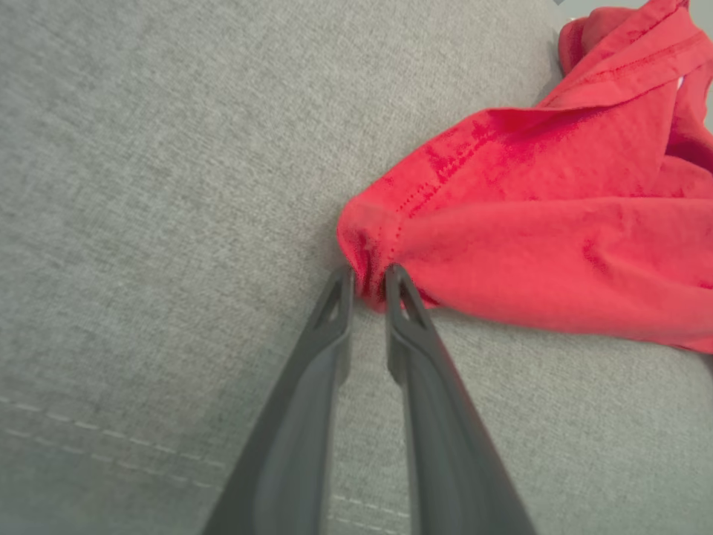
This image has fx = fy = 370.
deeper object, the surface at (503, 128) vs the surface at (11, 79): the surface at (503, 128)
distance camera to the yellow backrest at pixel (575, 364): not visible
depth of the surface at (40, 389): 8.0 centimeters
farther from camera (the red jersey at pixel (573, 223) vs the surface at (28, 75)): the red jersey at pixel (573, 223)
